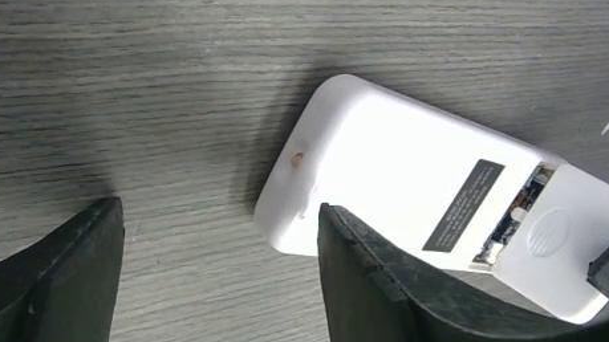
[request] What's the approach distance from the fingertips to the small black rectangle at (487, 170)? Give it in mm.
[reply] The forward offset of the small black rectangle at (487, 170) from the gripper's fingertips along the tool axis is 32 mm.
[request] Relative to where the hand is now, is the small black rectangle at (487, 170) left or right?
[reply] From the hand's current position, the small black rectangle at (487, 170) is to the right.
